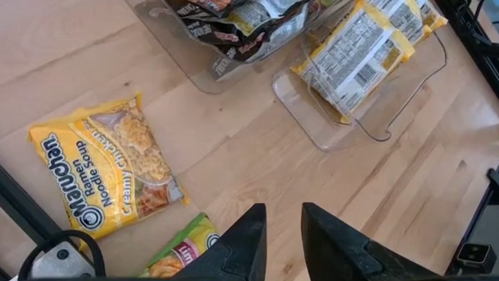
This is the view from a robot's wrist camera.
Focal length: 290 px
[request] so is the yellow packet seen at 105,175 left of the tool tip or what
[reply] yes
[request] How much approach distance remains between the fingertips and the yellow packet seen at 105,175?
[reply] 167 mm
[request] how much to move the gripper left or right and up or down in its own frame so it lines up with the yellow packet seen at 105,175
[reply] 163 mm to the left / 52 mm down
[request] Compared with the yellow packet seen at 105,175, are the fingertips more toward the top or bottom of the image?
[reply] bottom
